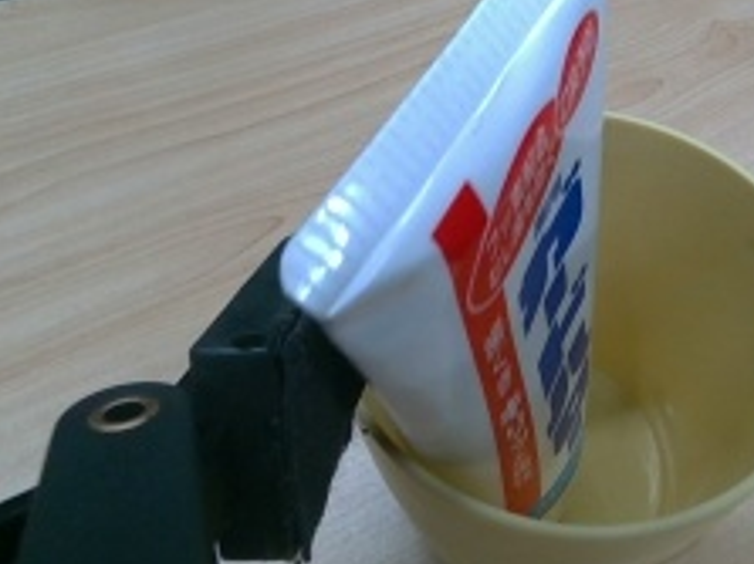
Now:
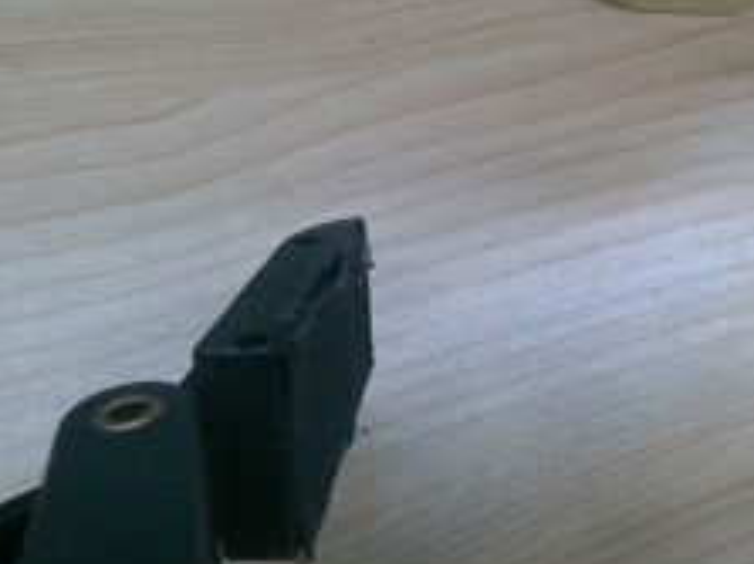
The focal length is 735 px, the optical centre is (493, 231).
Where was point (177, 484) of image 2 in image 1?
on the gripper
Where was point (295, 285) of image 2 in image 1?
on the gripper
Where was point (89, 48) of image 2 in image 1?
out of view
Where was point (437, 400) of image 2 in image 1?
out of view
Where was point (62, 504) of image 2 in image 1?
on the gripper
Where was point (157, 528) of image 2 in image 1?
on the gripper
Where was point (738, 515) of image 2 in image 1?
out of view
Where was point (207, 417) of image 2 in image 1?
on the gripper
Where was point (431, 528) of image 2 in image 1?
out of view
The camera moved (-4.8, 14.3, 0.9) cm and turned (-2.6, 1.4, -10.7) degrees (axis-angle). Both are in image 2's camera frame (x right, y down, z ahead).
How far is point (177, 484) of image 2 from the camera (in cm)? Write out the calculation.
Same point in image 1: it moves with the camera, so can't triangulate
Depth by eye ≈ 5.8 cm
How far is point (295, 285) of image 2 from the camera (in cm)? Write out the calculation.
Same point in image 1: it moves with the camera, so can't triangulate
Depth by eye ≈ 8.2 cm
